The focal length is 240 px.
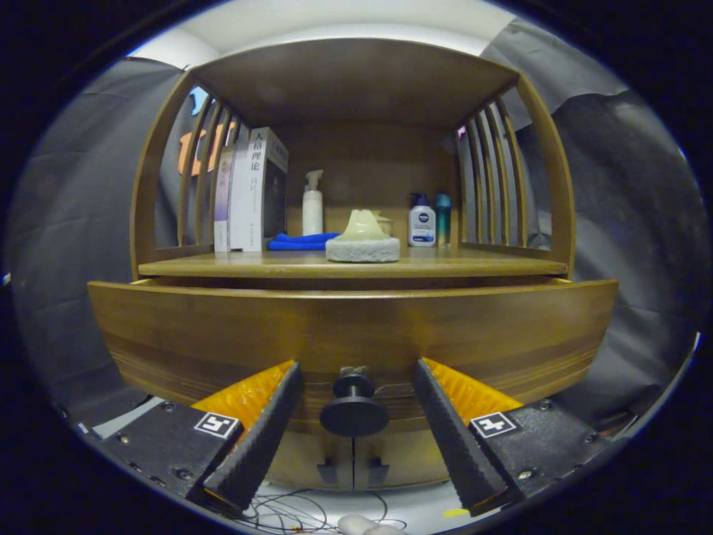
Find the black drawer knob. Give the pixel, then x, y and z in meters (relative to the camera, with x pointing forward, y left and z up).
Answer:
(354,406), at (0.107, 0.001, -0.082)

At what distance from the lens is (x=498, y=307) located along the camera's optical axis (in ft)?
0.479

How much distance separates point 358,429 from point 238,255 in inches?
12.23

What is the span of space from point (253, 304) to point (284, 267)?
0.255 ft

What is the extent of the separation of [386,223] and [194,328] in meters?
0.405

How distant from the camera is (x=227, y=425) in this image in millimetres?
63

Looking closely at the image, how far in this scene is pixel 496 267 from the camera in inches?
8.62

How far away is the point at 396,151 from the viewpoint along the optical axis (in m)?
0.526

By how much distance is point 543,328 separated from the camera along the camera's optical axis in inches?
5.96

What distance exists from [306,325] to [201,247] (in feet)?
1.089

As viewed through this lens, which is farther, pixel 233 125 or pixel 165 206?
pixel 165 206

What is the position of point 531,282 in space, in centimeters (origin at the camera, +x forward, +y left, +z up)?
(22.5, -19.9, -1.7)

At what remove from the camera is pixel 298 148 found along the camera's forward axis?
518 mm

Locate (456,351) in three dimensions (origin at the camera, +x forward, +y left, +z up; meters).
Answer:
(0.150, -0.070, -0.067)

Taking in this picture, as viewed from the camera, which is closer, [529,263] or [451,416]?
[451,416]

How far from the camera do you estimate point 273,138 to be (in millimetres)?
398

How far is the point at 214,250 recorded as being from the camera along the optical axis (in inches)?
15.84

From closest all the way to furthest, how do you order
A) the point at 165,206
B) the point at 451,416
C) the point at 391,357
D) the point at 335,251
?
1. the point at 451,416
2. the point at 391,357
3. the point at 335,251
4. the point at 165,206
